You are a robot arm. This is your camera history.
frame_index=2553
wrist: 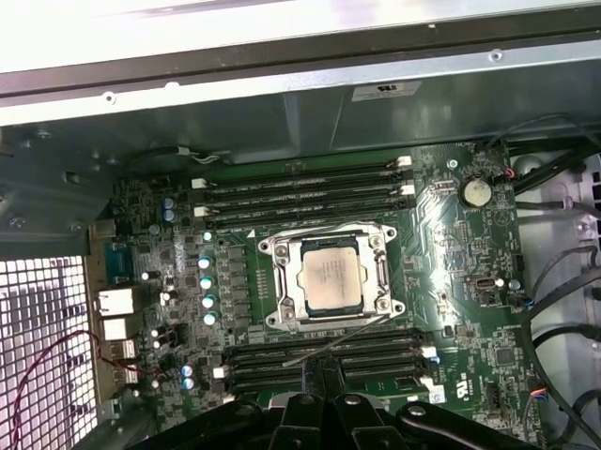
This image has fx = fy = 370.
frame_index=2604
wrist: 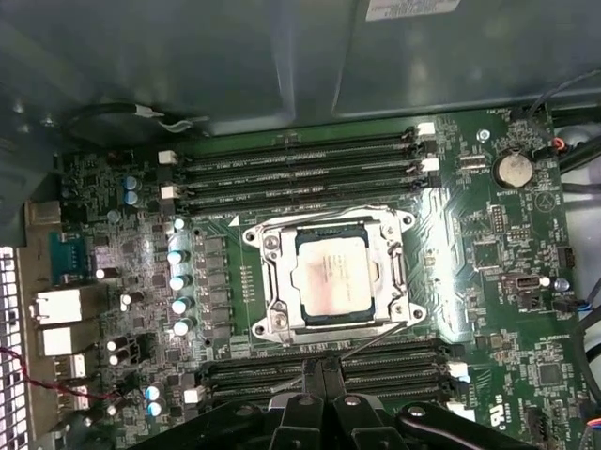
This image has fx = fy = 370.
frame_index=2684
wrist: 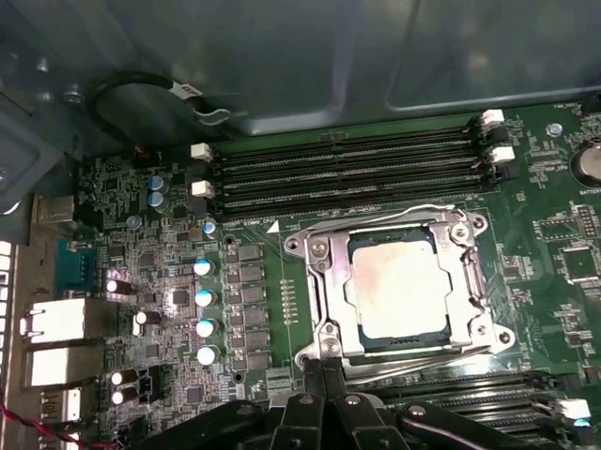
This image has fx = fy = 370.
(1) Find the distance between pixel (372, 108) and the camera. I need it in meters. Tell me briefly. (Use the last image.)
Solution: Pixel (372, 108) lies at roughly 0.193 m from the camera.
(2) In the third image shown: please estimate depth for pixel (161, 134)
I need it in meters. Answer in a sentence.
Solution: From where the picture was taken, pixel (161, 134) is about 0.194 m away.
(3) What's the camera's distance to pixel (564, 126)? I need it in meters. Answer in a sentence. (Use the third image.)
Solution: The distance between the camera and pixel (564, 126) comes out to 0.200 m.
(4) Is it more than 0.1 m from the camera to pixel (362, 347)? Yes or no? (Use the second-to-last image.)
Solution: Yes
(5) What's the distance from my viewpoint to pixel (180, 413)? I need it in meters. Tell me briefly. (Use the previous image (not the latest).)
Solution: Pixel (180, 413) sits 0.220 m from the camera.
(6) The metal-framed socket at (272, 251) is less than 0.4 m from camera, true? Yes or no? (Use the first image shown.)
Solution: Yes
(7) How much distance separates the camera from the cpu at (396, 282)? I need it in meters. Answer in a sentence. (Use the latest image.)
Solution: Measured from the camera, the cpu at (396, 282) is 0.175 m away.
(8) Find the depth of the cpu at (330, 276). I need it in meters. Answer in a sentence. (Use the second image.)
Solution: The camera sees the cpu at (330, 276) at a depth of 0.216 m.
